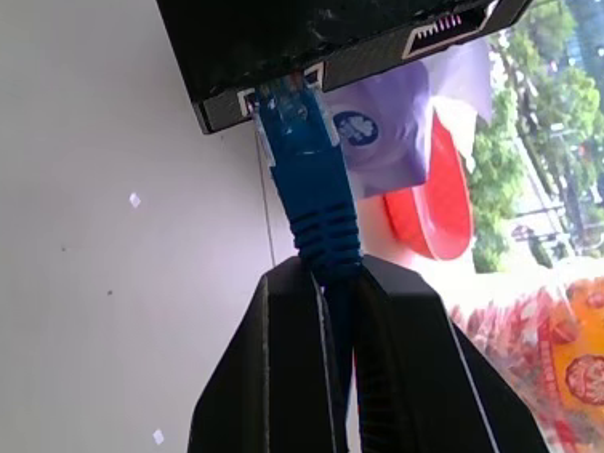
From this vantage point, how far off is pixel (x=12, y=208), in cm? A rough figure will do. I'd say 21 centimetres.
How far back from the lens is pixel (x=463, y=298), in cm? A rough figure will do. Depth: 53 centimetres.
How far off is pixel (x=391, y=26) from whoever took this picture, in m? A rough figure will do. 0.09 metres from the camera.
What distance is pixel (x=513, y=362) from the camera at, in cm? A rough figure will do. 48 centimetres, roughly.
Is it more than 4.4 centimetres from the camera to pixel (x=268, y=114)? yes
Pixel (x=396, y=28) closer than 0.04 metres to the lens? no
